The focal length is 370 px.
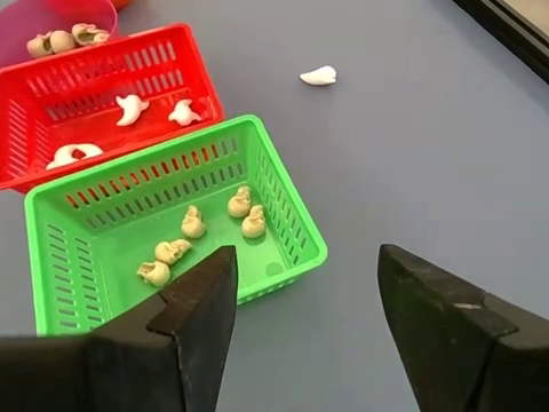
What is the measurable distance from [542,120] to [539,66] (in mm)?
60

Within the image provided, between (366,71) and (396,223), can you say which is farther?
(366,71)

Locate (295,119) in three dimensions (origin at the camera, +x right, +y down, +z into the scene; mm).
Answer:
(18, -73, 314)

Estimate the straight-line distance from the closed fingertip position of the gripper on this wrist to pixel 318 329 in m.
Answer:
0.14

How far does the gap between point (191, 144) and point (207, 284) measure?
0.18 m

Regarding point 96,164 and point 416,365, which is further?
point 96,164

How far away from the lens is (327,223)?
0.27 meters

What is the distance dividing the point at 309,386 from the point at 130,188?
167 mm

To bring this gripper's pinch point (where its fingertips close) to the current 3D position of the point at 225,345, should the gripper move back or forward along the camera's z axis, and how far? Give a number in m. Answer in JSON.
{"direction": "back", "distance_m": 0.021}

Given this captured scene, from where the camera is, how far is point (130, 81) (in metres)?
0.31

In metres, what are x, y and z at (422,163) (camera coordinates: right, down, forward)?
(0.115, -0.033, 0.287)

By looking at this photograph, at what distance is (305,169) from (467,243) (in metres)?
0.13

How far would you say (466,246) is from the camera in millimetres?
252

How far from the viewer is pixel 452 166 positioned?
284mm

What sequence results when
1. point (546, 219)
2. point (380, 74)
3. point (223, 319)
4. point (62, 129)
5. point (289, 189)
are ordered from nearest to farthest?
point (223, 319) → point (289, 189) → point (546, 219) → point (62, 129) → point (380, 74)

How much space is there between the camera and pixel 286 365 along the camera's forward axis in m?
0.22

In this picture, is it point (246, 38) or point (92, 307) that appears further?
point (246, 38)

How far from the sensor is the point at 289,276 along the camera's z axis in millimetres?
189

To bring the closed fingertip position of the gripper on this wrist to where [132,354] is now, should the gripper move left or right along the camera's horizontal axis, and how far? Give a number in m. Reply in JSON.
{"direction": "left", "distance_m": 0.027}

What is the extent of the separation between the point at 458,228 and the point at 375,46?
19.6 cm

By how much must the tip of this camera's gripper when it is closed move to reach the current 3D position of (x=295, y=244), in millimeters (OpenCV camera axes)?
(3, 5, 126)

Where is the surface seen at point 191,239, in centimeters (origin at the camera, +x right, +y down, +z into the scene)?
(-5.8, 2.4, 25.9)

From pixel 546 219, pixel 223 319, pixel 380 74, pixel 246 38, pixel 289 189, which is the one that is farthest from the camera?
pixel 246 38

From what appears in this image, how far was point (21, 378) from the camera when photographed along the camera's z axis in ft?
0.11

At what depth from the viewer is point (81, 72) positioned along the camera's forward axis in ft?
0.96

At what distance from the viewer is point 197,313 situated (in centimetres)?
6.7

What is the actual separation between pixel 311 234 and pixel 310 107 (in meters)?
0.15
